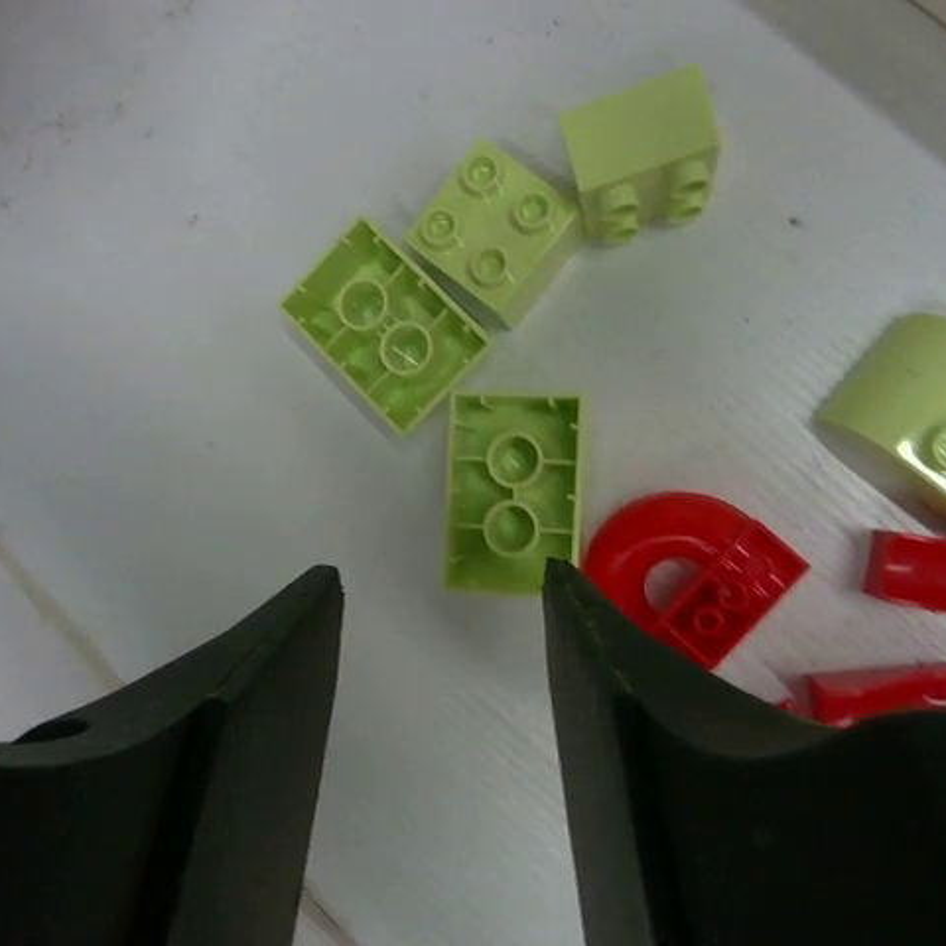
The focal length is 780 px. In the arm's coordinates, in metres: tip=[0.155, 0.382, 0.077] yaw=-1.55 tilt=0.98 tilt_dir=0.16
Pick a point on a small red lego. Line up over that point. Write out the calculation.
Small red lego: pixel (848, 698)
Where the gripper would land: (477, 574)
Offset right in the image ≈ 0.081 m
Offset up in the image ≈ -0.028 m
Image right, in the arm's axes = (cos(yaw), sin(yaw)) = (cos(-1.55), sin(-1.55)) = (0.021, -1.000)
Image up, in the arm's axes = (-sin(yaw), cos(yaw)) = (1.000, 0.021)
Move = offset right × image right + offset up × image up = 0.081 × (0.021, -1.000) + (-0.028) × (1.000, 0.021) = (-0.026, -0.082) m
Goal = tip + move = (0.155, 0.382) + (-0.026, -0.082) = (0.129, 0.300) m
Distance to move = √((-0.026)² + (-0.082)²) = 0.086 m
Lined up before the move (within 0.02 m)? 0.086 ≥ 0.02, so no
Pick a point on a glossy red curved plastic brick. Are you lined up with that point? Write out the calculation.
Glossy red curved plastic brick: pixel (747, 566)
Where the gripper would land: (477, 574)
Offset right in the image ≈ 0.060 m
Offset up in the image ≈ 0.002 m
Image right, in the arm's axes = (cos(yaw), sin(yaw)) = (cos(-1.55), sin(-1.55)) = (0.021, -1.000)
Image up, in the arm's axes = (-sin(yaw), cos(yaw)) = (1.000, 0.021)
Move = offset right × image right + offset up × image up = 0.060 × (0.021, -1.000) + 0.002 × (1.000, 0.021) = (0.003, -0.060) m
Goal = tip + move = (0.155, 0.382) + (0.003, -0.060) = (0.158, 0.322) m
Distance to move = √(0.003² + (-0.060)²) = 0.060 m
Lined up (within 0.02 m)? 0.060 ≥ 0.02, so no
